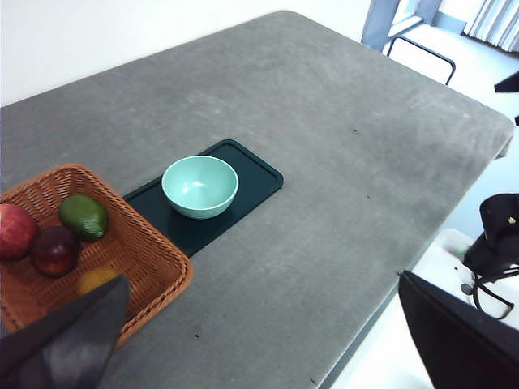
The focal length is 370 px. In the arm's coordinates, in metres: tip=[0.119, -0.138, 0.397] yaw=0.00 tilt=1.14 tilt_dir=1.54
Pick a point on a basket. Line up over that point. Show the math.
Basket: pixel (157, 257)
Spot straight below the gripper: below the picture
Offset right in the picture: about -0.129 m
Offset up in the picture: about 0.233 m
Picture right, in the arm's axes = (cos(yaw), sin(yaw)) = (cos(0.00), sin(0.00)) = (1.000, 0.000)
Picture up, in the arm's axes = (-sin(yaw), cos(yaw)) = (0.000, 1.000)
Move = offset right * picture right + offset up * picture up = -0.129 * (1.000, 0.000) + 0.233 * (0.000, 1.000) = (-0.129, 0.233) m
New position = tip + move = (0.119, -0.138) + (-0.129, 0.233) = (-0.010, 0.095) m
Length of the move = sqrt((-0.129)^2 + 0.233^2) = 0.266 m
Lined up already (within 0.02 m)? 0.266 >= 0.02, so no
